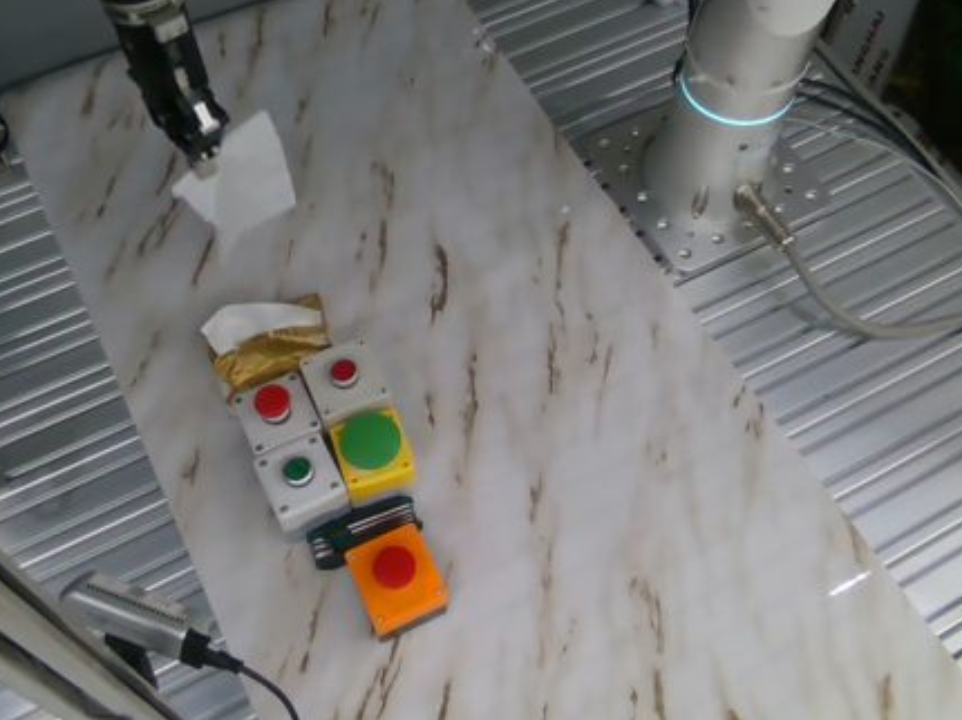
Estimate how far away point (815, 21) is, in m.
0.98
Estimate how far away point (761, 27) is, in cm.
97.5
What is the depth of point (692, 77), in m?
1.08
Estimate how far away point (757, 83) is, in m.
1.04
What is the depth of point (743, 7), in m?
0.97
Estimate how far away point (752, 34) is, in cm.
98.5
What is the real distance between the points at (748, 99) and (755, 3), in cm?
12.7
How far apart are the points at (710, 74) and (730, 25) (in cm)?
6.8
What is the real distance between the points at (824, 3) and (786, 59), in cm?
6.8
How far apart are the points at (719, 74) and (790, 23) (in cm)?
9.4
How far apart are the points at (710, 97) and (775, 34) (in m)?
0.11
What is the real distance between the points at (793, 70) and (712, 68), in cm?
8.0
